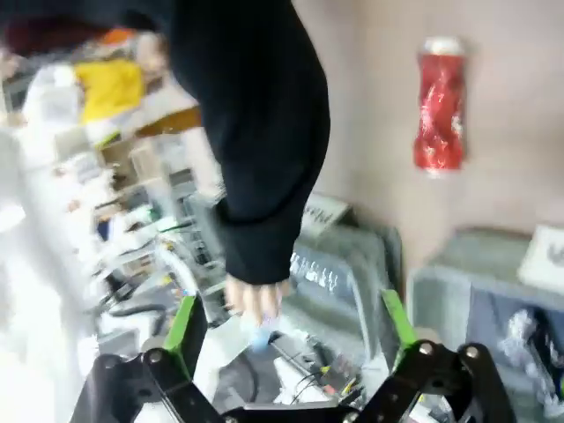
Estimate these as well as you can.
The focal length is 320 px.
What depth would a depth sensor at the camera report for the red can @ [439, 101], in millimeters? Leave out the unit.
251
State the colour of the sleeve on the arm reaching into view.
The sleeve is black.
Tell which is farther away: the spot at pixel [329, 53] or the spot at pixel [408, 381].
spot at pixel [329, 53]
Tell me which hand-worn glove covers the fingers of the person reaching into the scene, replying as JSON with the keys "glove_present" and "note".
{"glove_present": false, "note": "The person's fingers are bare, with no glove on them."}
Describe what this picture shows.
A person's arm reaches down over grey bins beside a crumpled can on a pale surface, with a gripper's jaws at the bottom edge and a blurry, cluttered room in the background.
